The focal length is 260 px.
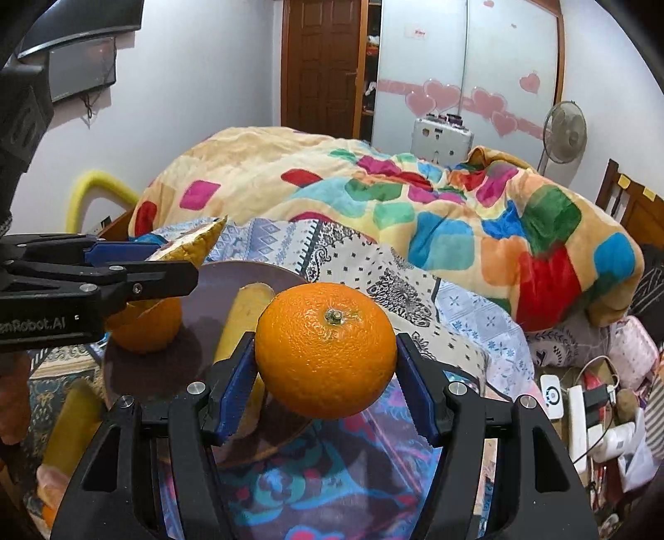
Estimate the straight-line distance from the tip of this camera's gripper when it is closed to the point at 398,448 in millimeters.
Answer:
88

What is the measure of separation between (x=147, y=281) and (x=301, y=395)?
0.269ft

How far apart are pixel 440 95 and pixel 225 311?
1947 mm

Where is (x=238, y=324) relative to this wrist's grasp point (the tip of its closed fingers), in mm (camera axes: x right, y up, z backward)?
(-57, 5, -30)

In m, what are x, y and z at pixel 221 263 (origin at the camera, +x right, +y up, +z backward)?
(-0.106, 0.012, -0.249)

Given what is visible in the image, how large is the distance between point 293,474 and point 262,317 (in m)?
0.103

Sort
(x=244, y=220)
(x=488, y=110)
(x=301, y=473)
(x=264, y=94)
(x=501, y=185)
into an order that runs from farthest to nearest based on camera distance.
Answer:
(x=264, y=94) → (x=488, y=110) → (x=501, y=185) → (x=244, y=220) → (x=301, y=473)

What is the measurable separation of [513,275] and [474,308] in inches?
3.90

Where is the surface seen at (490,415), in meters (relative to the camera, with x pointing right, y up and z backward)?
(0.053, -0.045, -0.061)

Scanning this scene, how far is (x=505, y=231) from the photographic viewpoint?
431mm

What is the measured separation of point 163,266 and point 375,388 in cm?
11.0

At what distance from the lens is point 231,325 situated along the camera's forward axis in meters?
0.160

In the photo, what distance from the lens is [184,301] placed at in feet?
0.713

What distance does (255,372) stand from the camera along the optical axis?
0.338 ft

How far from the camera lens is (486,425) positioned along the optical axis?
5.4 cm

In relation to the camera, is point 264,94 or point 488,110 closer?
point 488,110

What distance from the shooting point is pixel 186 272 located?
0.119 meters

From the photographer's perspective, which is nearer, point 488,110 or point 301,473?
point 301,473

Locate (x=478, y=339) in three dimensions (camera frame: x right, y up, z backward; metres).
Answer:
(0.236, -0.097, -0.334)

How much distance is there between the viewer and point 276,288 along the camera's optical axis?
23.1cm

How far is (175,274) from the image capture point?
0.370 ft

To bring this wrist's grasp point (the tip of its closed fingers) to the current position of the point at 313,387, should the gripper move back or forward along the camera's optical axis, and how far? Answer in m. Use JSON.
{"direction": "back", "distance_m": 0.041}

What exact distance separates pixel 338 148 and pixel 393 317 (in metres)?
0.690

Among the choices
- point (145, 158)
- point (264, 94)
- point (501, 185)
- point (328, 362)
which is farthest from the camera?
point (264, 94)

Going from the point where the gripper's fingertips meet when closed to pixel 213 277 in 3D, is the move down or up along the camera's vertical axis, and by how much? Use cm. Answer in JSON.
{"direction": "up", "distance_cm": 3.4}

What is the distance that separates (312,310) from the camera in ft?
0.335

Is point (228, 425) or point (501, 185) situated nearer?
point (228, 425)
